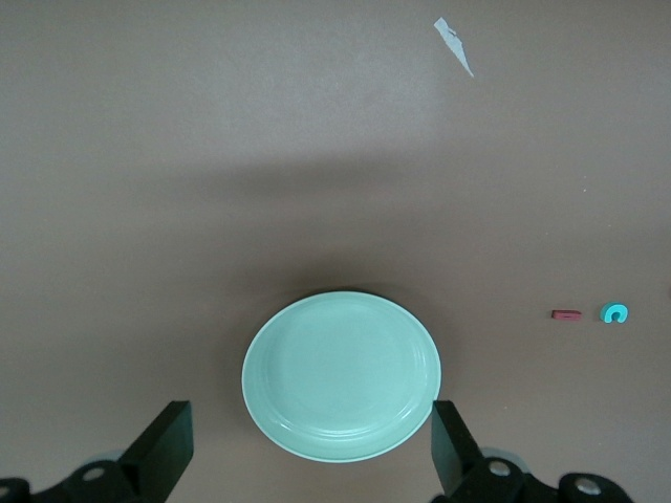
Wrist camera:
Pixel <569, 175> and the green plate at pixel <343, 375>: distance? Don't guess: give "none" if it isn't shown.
29.4 centimetres
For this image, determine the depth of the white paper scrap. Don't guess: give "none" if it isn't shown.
34.0 centimetres
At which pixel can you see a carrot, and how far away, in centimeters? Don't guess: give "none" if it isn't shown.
none
